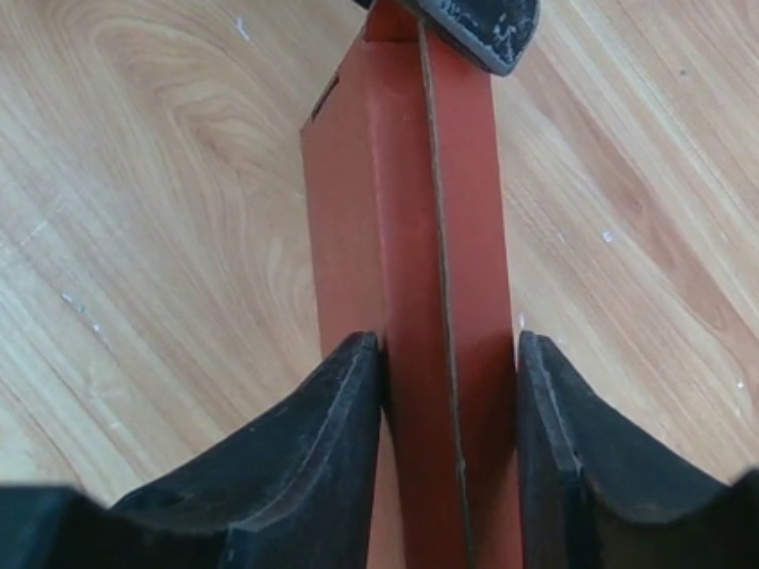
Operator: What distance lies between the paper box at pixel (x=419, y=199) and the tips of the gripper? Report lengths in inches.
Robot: 1.2 in
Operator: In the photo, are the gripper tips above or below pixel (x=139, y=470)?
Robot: above
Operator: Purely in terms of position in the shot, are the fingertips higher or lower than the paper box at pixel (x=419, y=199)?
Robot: lower
